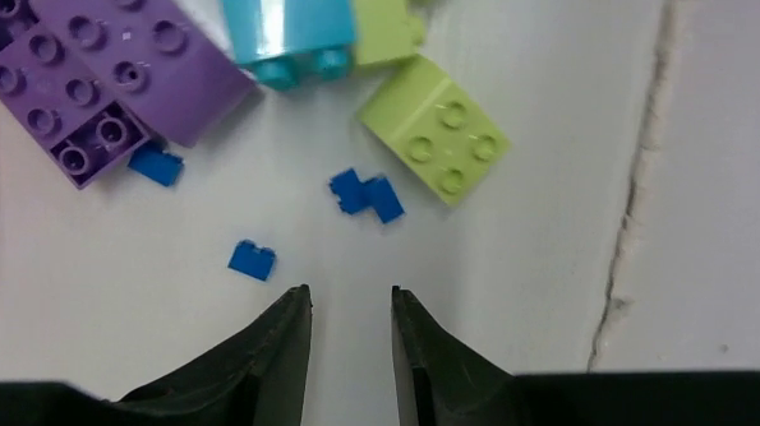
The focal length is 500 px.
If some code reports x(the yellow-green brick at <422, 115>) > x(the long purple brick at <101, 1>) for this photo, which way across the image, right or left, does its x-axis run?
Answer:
right
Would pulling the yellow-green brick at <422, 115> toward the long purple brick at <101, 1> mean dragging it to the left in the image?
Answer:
yes
